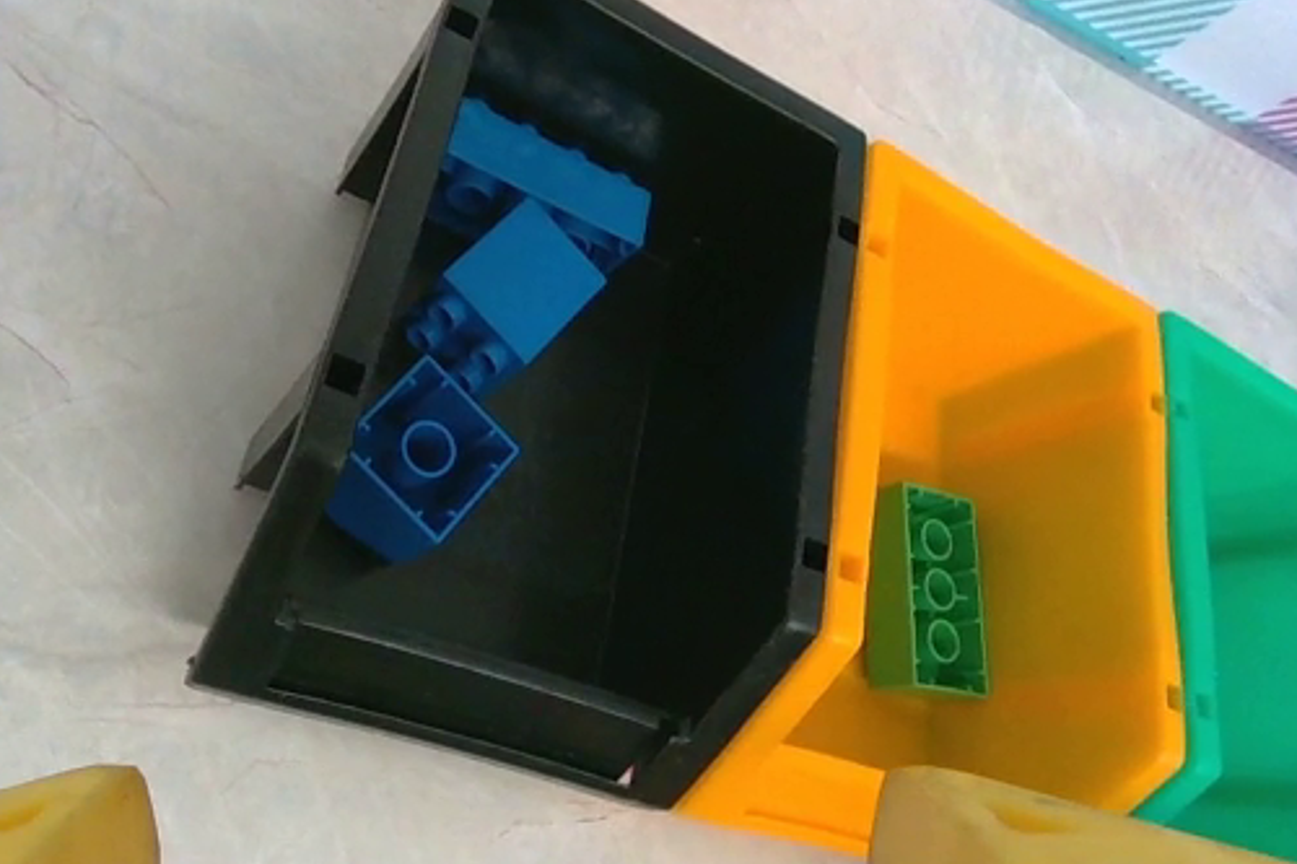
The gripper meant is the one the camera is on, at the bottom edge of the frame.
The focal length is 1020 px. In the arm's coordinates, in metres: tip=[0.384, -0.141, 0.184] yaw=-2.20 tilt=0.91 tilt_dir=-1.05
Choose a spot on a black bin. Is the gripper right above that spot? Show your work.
Black bin: at (740, 385)
Spot straight below the gripper: (178, 819)
Gap right in the image ≈ 0.124 m
Gap up in the image ≈ 0.106 m
Image right, in the arm's axes = (cos(yaw), sin(yaw)) = (cos(-2.20), sin(-2.20)) = (-0.589, -0.808)
Image up, in the arm's axes = (-sin(yaw), cos(yaw)) = (0.808, -0.589)
Move = gap right × image right + gap up × image up = 0.124 × (-0.589, -0.808) + 0.106 × (0.808, -0.589) = (0.013, -0.163) m
Target = tip + move = (0.384, -0.141) + (0.013, -0.163) = (0.397, -0.304) m
Length of the move = √(0.013² + (-0.163)²) = 0.164 m
Lined up (within 0.02 m)? 0.164 ≥ 0.02, so no
